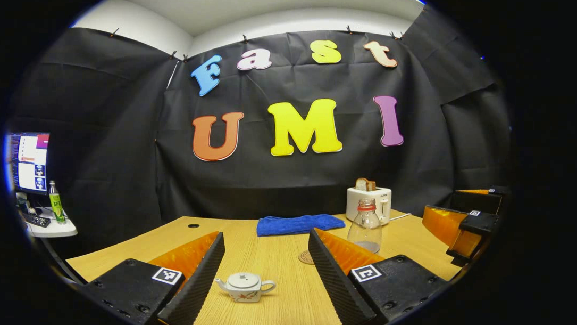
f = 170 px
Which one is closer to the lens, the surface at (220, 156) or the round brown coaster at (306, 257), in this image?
the round brown coaster at (306, 257)
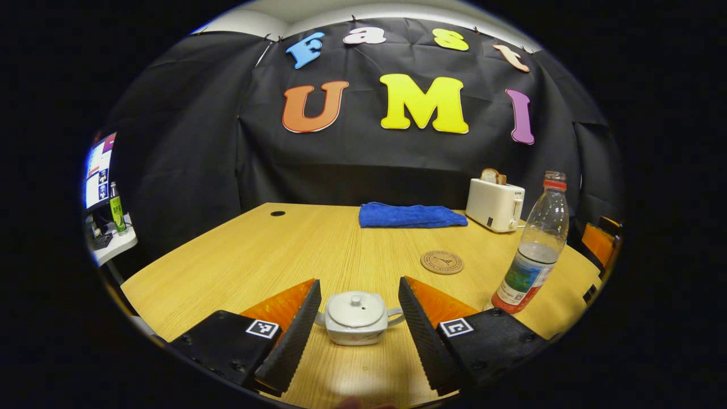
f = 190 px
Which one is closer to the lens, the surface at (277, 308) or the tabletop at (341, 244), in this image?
the surface at (277, 308)
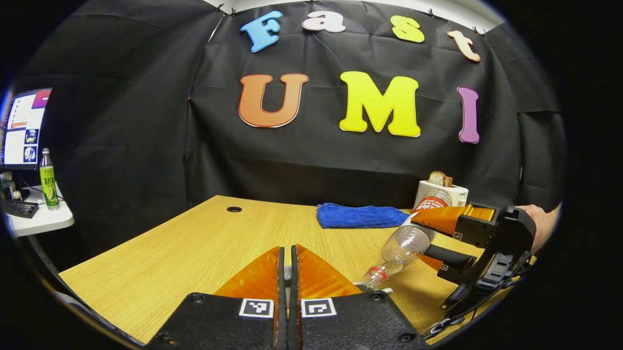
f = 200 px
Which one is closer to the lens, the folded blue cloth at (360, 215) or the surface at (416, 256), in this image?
the surface at (416, 256)
